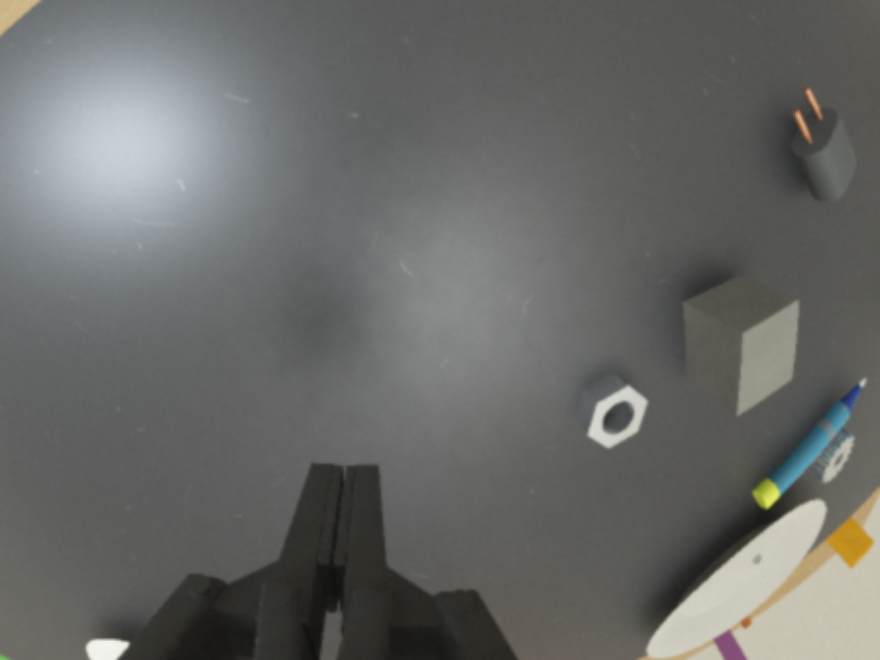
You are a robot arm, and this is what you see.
Q: offset fingertips→the plug, gripper frame, all three axes
[inches] Just the number. Use signs: + is right and up and forward.
A: [+8.1, +4.4, +1.7]
Q: Compute the left/right, up/down and forward/back components of the move to the marker, in the hand frame. [inches] Just the number. Use signs: + is right and up and forward.
A: [+11.8, -2.5, +2.0]
Q: I need to line up with the plate near [739, 582]. How far sideways (inches)? Just the number. Positive means right.
A: +13.5
Q: Could you estimate how far the surface at [698, 301] is from the camera (inches)? Just the number.
A: 5.5
Q: What's the forward offset of the nut near [619, 417] from the fingertips along the tool axis (inches)? Just the number.
A: 2.1
